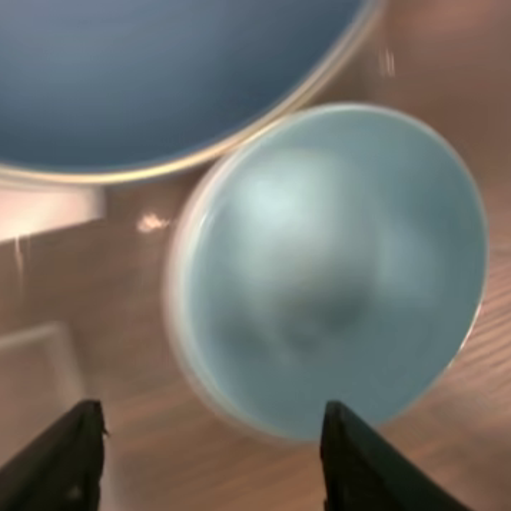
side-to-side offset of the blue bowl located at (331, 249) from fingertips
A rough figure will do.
Right 5 centimetres.
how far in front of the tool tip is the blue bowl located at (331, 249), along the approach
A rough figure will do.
11 centimetres.
